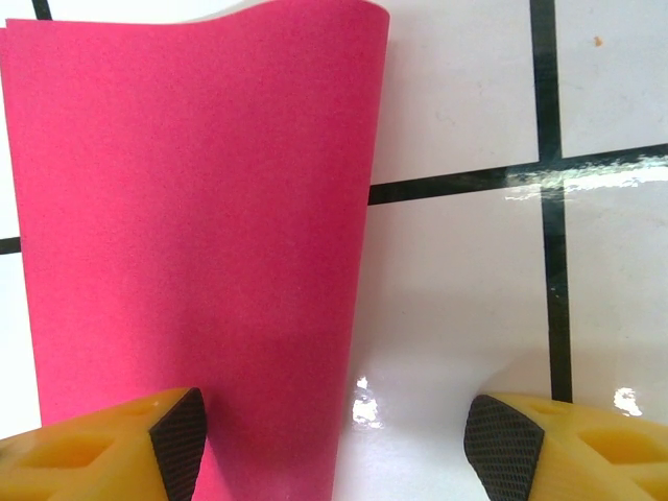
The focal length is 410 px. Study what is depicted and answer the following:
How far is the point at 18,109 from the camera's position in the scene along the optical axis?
0.094 m

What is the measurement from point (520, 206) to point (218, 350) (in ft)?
0.225

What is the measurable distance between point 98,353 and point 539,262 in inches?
4.11

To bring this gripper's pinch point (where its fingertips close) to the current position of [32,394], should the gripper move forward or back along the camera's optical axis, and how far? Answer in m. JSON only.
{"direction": "forward", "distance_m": 0.021}

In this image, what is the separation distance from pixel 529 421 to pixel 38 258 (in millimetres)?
116

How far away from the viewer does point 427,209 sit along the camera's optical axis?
0.265 ft

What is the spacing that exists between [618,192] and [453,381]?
48 millimetres

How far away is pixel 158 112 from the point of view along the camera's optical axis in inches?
3.36

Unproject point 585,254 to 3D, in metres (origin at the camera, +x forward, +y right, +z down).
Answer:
(0.077, 0.047, 0.000)

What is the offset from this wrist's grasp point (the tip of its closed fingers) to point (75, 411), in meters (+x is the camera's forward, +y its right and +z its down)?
(0.018, -0.072, 0.008)

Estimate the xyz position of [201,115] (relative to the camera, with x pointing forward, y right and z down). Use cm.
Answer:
(8.3, -2.7, -2.8)

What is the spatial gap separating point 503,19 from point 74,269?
0.107 m

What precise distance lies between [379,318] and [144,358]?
5.7cm

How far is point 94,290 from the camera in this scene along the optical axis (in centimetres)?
9.9

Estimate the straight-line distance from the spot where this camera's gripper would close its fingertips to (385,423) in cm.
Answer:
1.0

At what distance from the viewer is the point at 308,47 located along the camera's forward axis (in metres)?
0.072

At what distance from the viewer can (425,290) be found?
3.33 inches

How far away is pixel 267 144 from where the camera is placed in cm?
7.9

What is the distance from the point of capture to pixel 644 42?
0.068 metres

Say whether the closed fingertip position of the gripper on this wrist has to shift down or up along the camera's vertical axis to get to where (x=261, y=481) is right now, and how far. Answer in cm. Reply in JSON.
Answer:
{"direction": "down", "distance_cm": 1.8}

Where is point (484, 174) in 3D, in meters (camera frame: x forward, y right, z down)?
(0.077, 0.028, -0.015)

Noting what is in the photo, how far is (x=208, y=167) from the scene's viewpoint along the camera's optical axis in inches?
3.33
